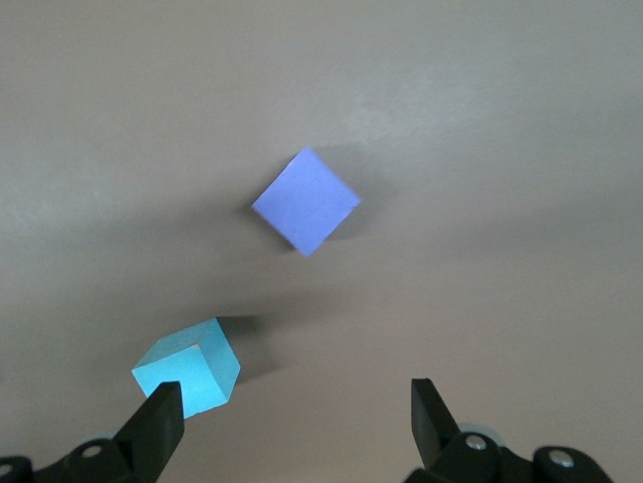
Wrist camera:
(1) Suppose the purple block at pixel (306,201) gets towed away from the light blue block at pixel (192,367). Which side of the purple block at pixel (306,201) is at the back, left or right?
Solution: Left
(2) Which direction, left or right from the camera's perspective, does the light blue block at pixel (192,367) travel if someone pushes it directly away from the purple block at pixel (306,201)?
Solution: Left
(3) Tearing strips off a print of this image starting at its bottom, which of the purple block at pixel (306,201) or the light blue block at pixel (192,367) is torn away first?
Solution: The light blue block
